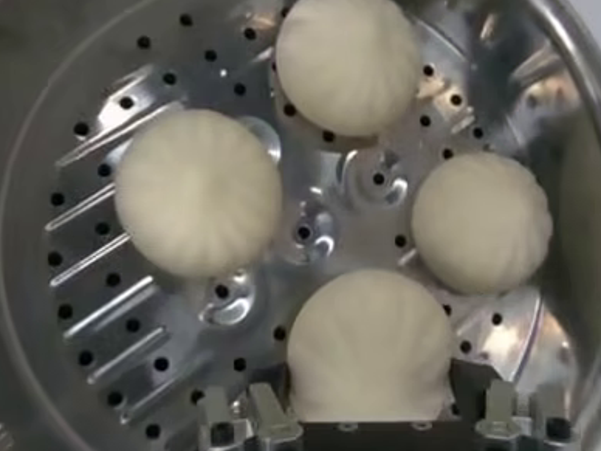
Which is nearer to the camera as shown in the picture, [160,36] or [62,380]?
[62,380]

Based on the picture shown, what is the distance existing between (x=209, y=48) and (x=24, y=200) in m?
0.118

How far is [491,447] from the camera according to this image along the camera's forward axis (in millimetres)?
140

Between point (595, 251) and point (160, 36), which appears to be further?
point (160, 36)

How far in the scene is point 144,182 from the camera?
0.724 feet

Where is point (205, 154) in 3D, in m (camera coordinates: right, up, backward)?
(-0.039, 0.029, -0.220)

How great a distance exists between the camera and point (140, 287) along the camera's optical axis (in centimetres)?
25.0

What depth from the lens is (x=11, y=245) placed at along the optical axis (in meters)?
0.245

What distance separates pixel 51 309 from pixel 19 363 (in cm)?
2.7

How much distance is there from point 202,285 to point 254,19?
146 mm

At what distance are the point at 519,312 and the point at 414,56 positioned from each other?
14.5 centimetres

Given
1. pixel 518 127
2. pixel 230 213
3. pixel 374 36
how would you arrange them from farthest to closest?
pixel 518 127 > pixel 374 36 > pixel 230 213

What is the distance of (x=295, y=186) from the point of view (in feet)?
0.885

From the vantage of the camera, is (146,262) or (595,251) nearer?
(595,251)

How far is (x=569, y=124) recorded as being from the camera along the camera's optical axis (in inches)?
9.41

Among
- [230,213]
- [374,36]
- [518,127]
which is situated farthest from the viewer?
[518,127]

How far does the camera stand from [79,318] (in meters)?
0.244

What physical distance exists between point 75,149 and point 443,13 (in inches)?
7.93

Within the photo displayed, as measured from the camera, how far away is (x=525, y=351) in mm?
260

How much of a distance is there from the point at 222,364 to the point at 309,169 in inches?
4.27

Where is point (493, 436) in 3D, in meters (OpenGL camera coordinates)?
(0.057, -0.062, -0.141)

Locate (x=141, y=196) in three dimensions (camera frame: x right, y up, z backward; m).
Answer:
(-0.065, 0.012, -0.221)

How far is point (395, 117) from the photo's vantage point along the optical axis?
10.39 inches
